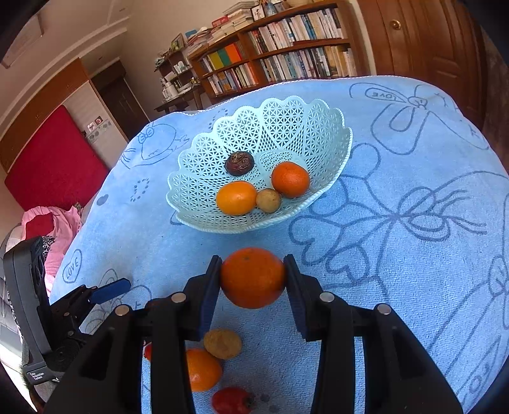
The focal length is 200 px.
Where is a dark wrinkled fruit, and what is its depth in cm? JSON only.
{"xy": [239, 163], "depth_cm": 24.5}
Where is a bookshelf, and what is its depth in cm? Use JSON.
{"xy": [280, 60], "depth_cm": 111.2}
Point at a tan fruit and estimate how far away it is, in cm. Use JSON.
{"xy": [222, 343], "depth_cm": 11.7}
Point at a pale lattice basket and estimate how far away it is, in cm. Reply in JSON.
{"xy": [305, 127], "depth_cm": 23.6}
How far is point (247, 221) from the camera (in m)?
0.198
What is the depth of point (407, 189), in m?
0.154
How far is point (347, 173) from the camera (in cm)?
19.4
